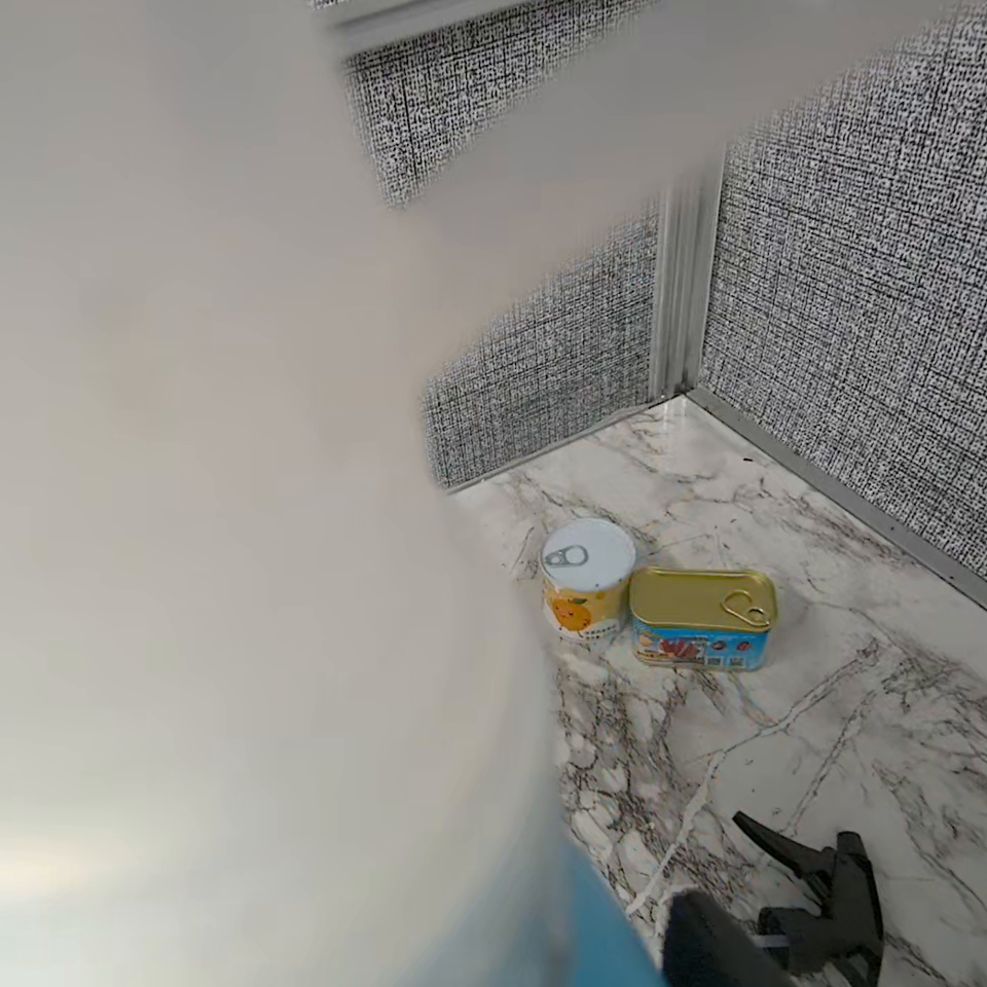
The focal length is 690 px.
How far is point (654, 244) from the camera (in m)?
0.72
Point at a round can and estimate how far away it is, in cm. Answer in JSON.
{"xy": [589, 550], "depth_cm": 55.9}
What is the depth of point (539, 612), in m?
0.60
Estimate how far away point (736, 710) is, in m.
0.51
